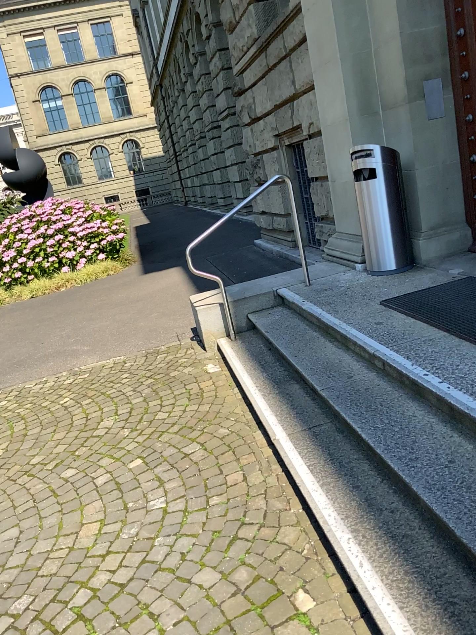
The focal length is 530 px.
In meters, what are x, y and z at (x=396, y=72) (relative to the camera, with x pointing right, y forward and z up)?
(1.27, 4.19, 1.90)

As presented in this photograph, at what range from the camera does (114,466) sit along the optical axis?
308cm

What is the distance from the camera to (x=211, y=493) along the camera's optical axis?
262 cm

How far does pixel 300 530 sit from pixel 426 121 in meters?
3.36

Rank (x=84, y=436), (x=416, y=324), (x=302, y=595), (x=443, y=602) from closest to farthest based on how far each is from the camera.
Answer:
(x=443, y=602)
(x=302, y=595)
(x=416, y=324)
(x=84, y=436)

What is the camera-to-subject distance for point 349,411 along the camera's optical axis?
105 inches

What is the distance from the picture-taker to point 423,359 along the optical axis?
2605 millimetres

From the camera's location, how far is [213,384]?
12.9 ft

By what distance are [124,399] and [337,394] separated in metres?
1.85

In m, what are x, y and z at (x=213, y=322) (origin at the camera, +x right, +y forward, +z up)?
(-0.21, 4.73, -0.11)

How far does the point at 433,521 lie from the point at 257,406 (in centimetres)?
147

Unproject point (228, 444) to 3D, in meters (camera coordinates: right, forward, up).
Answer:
(-0.05, 3.06, -0.77)

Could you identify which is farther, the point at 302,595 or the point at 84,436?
the point at 84,436

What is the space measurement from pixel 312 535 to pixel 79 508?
4.17 feet

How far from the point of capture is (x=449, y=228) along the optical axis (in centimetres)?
433

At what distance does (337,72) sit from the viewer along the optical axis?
4527 mm

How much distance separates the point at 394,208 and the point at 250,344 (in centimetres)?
169

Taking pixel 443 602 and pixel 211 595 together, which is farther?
pixel 211 595

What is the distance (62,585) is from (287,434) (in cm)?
126

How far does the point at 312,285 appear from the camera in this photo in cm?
454

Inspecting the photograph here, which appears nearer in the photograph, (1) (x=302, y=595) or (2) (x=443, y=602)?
(2) (x=443, y=602)

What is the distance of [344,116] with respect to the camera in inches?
181

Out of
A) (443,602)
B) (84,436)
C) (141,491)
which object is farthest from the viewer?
(84,436)
